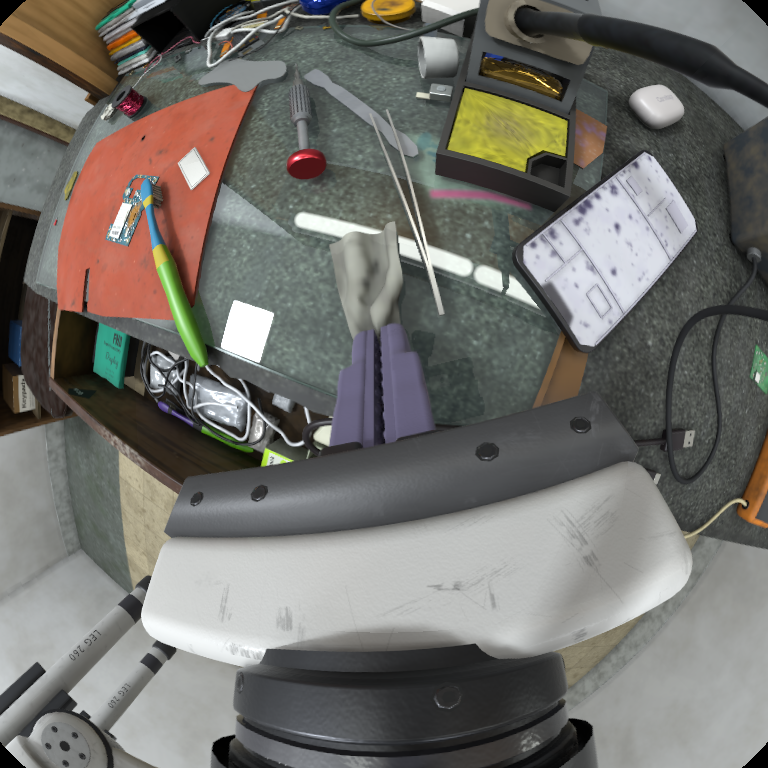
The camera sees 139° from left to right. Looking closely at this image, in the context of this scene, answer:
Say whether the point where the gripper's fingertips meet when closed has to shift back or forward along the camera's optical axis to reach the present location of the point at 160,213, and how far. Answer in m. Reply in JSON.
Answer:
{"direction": "forward", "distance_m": 0.018}

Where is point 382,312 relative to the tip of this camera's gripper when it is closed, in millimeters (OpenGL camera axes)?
(0, 15, 7)

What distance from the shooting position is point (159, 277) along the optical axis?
17.5 cm

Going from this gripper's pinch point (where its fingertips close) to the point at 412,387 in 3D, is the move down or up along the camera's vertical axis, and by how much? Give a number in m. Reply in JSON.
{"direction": "down", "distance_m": 0.020}

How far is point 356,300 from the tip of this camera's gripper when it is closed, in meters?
0.026

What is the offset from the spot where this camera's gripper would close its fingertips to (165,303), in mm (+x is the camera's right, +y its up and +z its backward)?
(-150, 37, -25)

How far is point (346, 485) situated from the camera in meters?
0.062

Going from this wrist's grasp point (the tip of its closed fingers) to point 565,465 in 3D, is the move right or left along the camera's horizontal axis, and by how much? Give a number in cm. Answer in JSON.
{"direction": "right", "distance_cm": 3.4}

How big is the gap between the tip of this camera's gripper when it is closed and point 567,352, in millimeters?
105

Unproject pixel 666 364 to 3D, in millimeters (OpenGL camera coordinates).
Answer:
(186, 13, -149)

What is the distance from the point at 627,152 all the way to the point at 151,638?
101.67 inches

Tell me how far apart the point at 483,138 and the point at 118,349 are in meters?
0.459

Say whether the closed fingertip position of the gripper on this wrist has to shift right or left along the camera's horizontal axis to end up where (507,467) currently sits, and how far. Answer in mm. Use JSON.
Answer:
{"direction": "right", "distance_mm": 23}

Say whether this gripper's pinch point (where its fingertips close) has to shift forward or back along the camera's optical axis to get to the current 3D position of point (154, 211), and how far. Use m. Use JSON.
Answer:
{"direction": "forward", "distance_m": 0.019}

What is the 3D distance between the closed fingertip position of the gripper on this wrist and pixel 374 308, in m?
0.018

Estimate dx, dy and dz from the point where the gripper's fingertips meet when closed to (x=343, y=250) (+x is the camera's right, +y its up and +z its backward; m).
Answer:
(-0.021, 0.052, -0.005)

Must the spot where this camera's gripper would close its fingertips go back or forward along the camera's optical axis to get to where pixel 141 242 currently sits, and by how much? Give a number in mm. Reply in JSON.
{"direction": "forward", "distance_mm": 23}

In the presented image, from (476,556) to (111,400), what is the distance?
1.567 ft

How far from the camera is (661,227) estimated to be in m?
0.130

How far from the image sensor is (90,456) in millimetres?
1180
